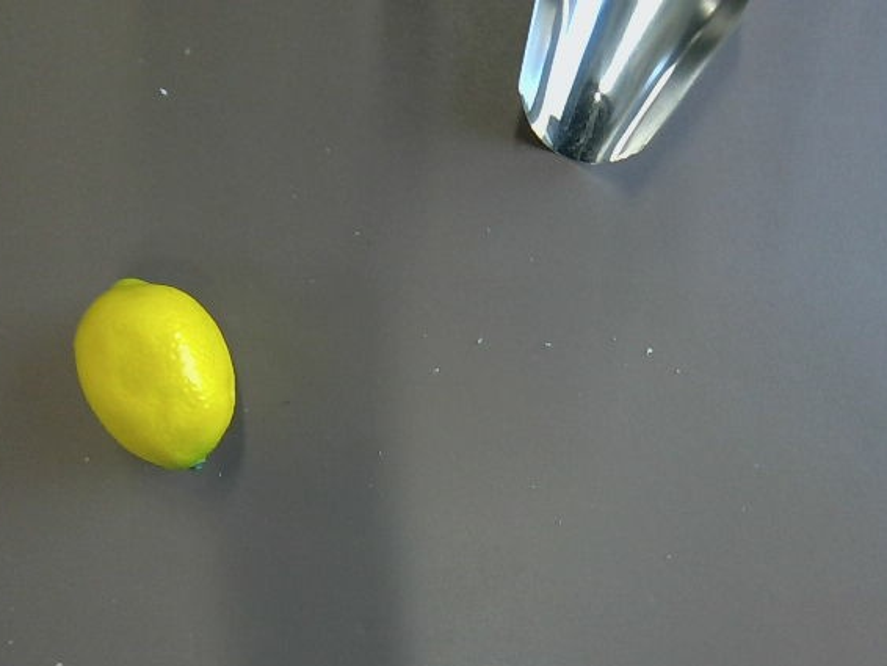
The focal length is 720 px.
Q: Where would the yellow lemon land, top or bottom, once the image is given a quarter-turn counterclockwise?
A: Bottom
Q: Scanning the photo from its right edge to its left, does the centre come after or before the yellow lemon?
A: Before
